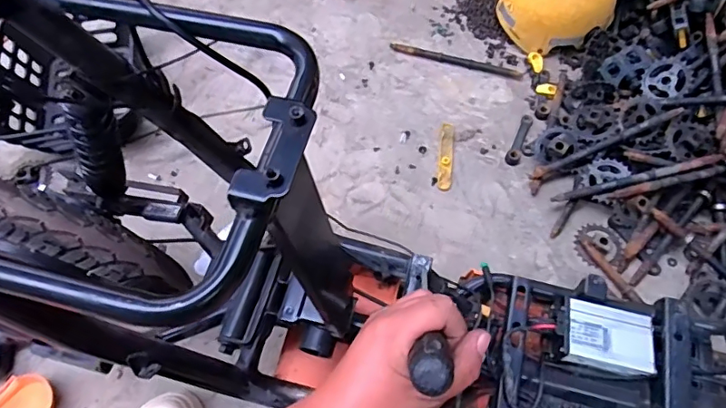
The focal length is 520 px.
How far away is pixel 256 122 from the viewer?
112.0 cm

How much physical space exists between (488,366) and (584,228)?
1.671ft

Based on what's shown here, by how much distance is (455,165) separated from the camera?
105.8 centimetres

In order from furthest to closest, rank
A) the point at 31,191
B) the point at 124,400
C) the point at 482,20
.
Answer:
1. the point at 482,20
2. the point at 124,400
3. the point at 31,191

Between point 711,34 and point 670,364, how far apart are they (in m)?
0.721

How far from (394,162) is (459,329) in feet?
2.432

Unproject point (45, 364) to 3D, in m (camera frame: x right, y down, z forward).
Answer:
(-0.545, 0.275, 0.888)

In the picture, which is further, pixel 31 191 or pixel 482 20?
pixel 482 20

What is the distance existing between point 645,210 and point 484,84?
0.428 meters

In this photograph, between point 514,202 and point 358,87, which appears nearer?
point 514,202

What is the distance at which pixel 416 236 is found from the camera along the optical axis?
98.6cm

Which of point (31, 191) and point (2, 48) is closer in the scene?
point (31, 191)

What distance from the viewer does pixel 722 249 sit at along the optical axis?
958mm

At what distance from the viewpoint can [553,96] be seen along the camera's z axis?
1137 mm

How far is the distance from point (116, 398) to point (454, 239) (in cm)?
65.1

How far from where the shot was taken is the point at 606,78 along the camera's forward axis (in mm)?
1088

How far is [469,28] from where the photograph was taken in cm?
124.0

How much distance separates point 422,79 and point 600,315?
0.715 metres

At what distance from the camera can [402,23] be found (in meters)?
1.256

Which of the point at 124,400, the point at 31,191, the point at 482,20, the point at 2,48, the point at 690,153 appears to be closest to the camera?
the point at 31,191

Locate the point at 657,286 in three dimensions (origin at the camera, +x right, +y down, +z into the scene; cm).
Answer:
(54.9, 15.5, 96.5)

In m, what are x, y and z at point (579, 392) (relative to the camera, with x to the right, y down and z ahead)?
(0.250, 0.218, 0.599)

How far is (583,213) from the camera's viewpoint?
1024 millimetres
